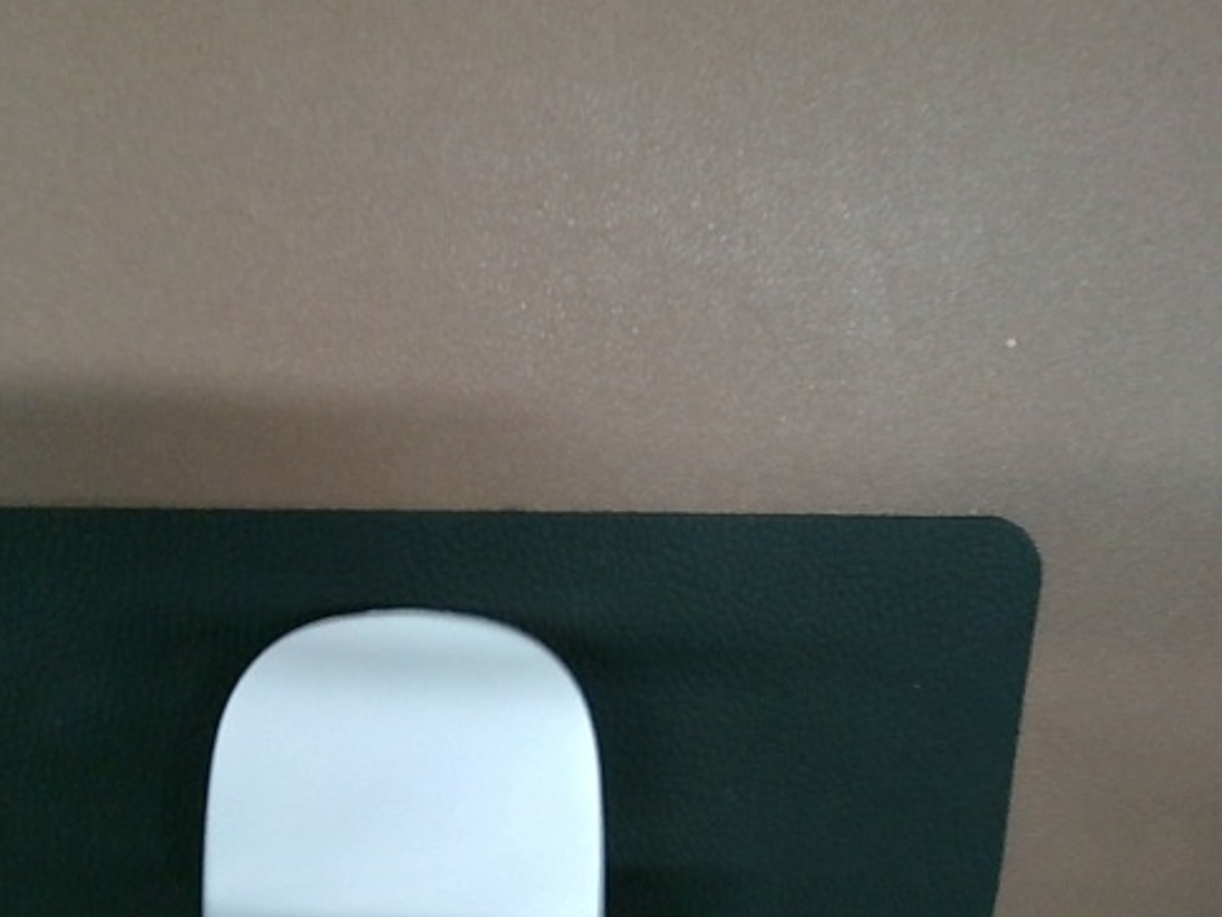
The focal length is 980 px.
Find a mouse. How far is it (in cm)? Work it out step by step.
Position in the image: (406, 860)
Edge pixels: (205, 894), (600, 894)
Size in pixels = 600 − 205 = 395 px
Real size ≈ 5.8 cm
Depth = focal length × real size / size in pixels = 980 × 5.8 / 395 = 14.4 cm
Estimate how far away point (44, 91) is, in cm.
13.0
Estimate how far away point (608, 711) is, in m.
0.159
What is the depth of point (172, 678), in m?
0.152
